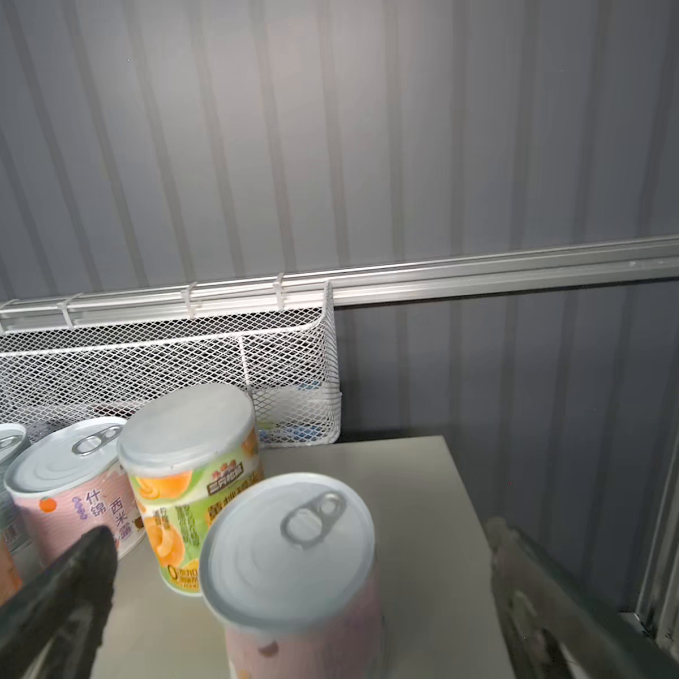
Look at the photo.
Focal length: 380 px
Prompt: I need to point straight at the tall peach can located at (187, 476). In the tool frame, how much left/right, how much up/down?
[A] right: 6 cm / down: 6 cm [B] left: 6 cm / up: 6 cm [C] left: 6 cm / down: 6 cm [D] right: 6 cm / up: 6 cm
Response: [C] left: 6 cm / down: 6 cm

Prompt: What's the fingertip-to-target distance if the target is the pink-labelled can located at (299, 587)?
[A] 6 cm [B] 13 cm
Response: [A] 6 cm

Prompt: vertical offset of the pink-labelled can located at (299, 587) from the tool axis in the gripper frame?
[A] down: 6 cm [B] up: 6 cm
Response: [A] down: 6 cm

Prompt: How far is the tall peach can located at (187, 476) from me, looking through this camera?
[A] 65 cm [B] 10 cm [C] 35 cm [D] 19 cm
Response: [D] 19 cm

